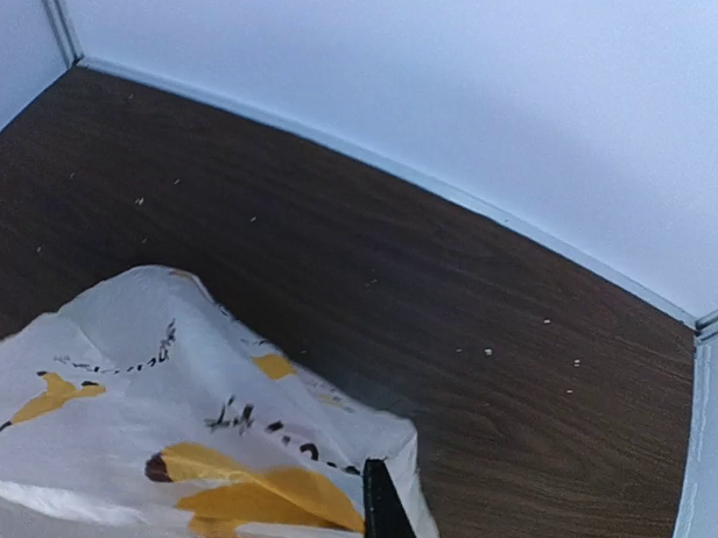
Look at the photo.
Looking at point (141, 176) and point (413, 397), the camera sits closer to point (413, 397).
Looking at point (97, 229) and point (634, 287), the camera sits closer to point (97, 229).
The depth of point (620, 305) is 432 millimeters.
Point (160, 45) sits 461 millimeters from the camera.
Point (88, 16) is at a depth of 451 millimeters.
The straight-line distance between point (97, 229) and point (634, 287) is 679 millimeters.
